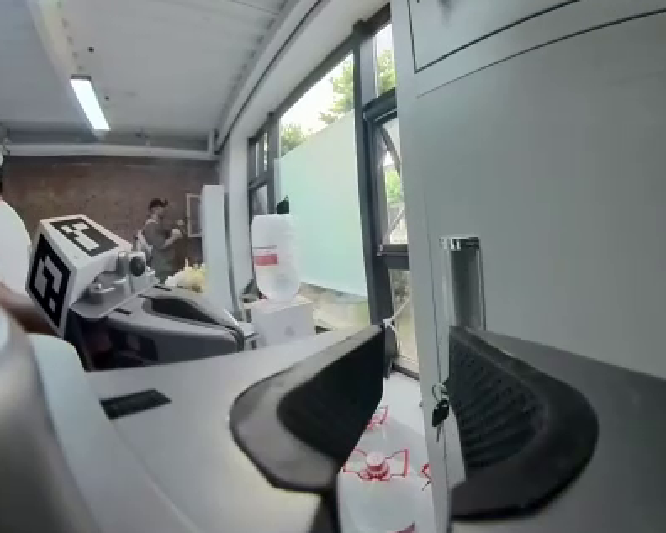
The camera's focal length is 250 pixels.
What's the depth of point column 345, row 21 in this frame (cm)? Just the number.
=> 120.5
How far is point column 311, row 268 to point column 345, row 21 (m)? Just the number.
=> 1.963
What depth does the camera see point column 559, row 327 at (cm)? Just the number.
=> 14.2
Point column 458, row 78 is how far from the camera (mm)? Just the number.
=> 168
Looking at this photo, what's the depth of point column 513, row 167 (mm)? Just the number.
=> 147
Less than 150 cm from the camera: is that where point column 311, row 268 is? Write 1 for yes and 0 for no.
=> 0
